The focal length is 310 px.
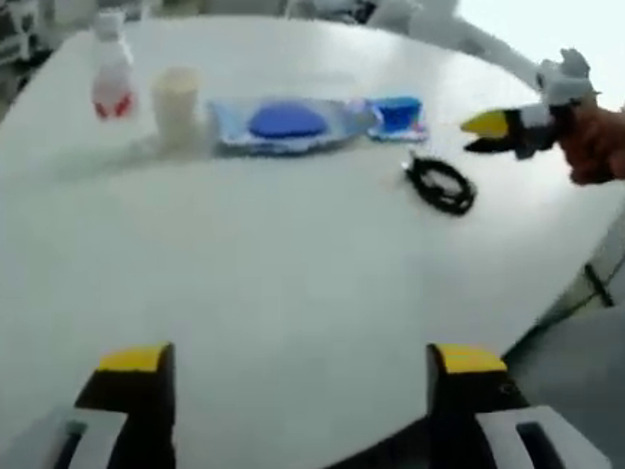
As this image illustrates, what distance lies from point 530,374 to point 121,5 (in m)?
2.80

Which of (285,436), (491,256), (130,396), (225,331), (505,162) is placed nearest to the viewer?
(130,396)

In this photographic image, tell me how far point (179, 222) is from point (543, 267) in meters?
0.48

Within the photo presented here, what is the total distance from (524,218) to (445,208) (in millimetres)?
187

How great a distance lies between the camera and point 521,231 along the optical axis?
15.62 inches

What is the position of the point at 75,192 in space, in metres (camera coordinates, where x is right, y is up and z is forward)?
(-0.262, 0.044, 0.264)

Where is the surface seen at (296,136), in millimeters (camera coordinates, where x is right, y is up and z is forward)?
(-20, 128, 385)

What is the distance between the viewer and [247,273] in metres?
0.26

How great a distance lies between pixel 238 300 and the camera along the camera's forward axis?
0.24 m

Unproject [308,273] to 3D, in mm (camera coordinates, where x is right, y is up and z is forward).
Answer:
(-4, -35, 276)

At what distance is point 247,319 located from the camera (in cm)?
23.5

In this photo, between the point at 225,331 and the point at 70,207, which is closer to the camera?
the point at 225,331

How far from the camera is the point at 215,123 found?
1.278 feet

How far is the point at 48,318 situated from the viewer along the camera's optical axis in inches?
7.06

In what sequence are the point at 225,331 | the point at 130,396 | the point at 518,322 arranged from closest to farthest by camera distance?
the point at 130,396 < the point at 225,331 < the point at 518,322

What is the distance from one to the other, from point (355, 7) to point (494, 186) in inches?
103.62

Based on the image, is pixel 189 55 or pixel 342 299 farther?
pixel 189 55

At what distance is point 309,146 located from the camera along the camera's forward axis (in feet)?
1.25

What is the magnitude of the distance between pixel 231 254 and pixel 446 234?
0.25 metres

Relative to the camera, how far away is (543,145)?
9.67 inches

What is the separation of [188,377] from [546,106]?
39.2cm

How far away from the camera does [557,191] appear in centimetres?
53.3

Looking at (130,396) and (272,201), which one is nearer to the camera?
(130,396)
